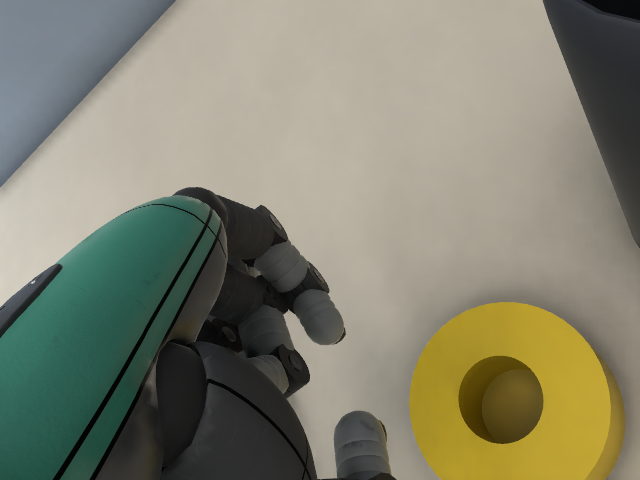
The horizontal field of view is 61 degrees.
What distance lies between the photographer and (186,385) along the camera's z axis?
94 mm

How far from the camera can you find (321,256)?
298 millimetres

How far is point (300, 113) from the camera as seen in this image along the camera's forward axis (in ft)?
1.187

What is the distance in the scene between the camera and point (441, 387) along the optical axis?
0.668 feet

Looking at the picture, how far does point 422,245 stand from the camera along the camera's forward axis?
0.856 ft

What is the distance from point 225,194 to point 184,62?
0.623ft

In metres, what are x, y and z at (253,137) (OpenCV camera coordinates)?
(-0.047, -0.072, 0.384)

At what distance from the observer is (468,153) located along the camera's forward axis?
10.46 inches

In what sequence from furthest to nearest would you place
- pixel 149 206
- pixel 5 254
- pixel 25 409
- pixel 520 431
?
pixel 5 254 → pixel 520 431 → pixel 149 206 → pixel 25 409

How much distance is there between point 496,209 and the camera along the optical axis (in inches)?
9.61

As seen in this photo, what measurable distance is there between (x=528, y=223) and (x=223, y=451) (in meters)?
0.179

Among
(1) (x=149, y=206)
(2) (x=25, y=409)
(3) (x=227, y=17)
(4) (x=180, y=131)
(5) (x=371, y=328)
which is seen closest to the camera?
(2) (x=25, y=409)

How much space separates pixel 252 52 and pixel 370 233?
0.223m

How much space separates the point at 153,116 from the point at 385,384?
357mm

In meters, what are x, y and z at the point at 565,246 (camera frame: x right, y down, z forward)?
(0.099, 0.003, 0.219)

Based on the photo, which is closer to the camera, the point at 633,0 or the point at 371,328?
the point at 633,0

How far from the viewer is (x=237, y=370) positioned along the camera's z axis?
102 millimetres

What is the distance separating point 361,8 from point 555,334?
26.6 cm

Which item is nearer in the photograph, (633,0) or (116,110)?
(633,0)

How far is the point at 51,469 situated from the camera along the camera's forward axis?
7.0 cm

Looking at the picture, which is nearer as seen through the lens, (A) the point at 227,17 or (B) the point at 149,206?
(B) the point at 149,206

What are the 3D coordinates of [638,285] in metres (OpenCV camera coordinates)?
(0.115, 0.016, 0.197)

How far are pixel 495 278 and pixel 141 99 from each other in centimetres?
41.4
